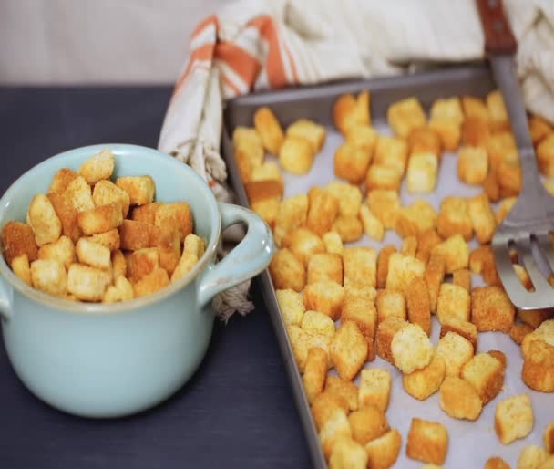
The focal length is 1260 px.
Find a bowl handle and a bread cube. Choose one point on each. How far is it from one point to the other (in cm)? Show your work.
Bowl handle: at (240, 255), depth ≈ 52.6 cm
Bread cube: at (348, 350), depth ≈ 55.3 cm
Offset in the image plane ≈ 6.3 cm
Depth offset = 55.3 - 52.6 = 2.7 cm
Distance = √(offset in the image plane² + depth offset²) = √(6.3² + 2.7²) = 6.9 cm
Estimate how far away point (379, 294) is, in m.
0.588
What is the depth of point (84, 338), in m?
0.502
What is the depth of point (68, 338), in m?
0.503
